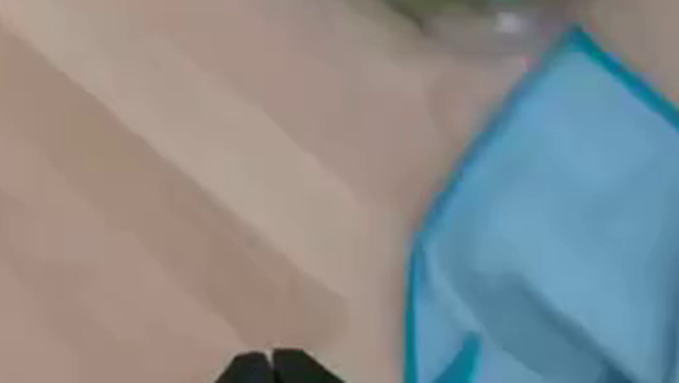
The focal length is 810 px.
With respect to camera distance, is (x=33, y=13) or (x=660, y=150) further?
(x=33, y=13)

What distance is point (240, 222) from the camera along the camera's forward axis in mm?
407

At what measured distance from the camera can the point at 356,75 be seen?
0.400m

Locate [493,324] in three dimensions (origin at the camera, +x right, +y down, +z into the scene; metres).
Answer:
(0.067, 0.060, 0.378)

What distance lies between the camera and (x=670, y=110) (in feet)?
1.243

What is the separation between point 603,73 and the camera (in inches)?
15.06

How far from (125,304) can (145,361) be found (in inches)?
1.27

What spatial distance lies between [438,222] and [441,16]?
96 mm

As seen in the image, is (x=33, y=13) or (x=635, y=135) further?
(x=33, y=13)

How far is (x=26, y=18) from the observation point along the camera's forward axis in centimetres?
42.5

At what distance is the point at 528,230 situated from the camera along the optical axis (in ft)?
1.257

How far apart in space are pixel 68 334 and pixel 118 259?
52 millimetres

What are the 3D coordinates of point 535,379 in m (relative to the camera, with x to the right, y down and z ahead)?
(0.083, 0.082, 0.365)

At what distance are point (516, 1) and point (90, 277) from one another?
0.250m

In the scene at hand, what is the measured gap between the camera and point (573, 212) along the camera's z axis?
382 millimetres

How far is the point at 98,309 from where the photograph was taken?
0.418m

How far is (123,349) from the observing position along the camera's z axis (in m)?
0.415

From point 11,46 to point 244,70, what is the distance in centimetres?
13.5

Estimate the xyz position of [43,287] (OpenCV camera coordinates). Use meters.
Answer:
(-0.163, 0.053, 0.422)

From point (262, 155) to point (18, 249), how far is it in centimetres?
14.8
